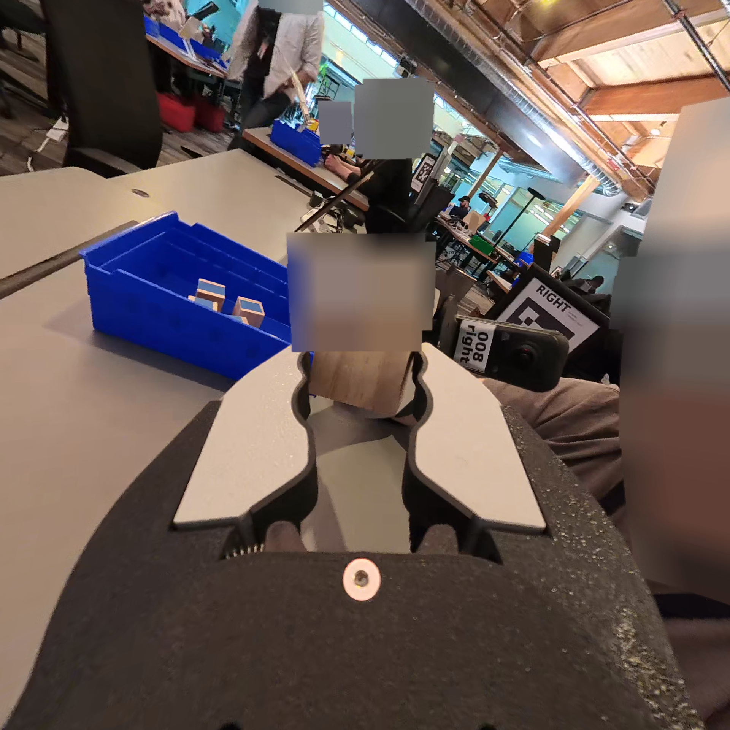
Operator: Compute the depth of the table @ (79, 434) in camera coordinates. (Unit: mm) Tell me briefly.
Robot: The estimated depth of the table @ (79, 434) from the camera is 285 millimeters.
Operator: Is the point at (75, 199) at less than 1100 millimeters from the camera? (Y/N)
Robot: Y
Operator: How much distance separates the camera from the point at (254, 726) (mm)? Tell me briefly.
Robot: From the lens, the point at (254, 726) is about 36 millimeters away.
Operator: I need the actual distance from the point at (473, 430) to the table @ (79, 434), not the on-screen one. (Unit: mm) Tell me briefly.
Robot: distance from the point at (473, 430) to the table @ (79, 434) is roughly 360 millimeters
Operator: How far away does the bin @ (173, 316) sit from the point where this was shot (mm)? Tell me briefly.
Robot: From where the picture was taken, the bin @ (173, 316) is about 356 millimeters away.
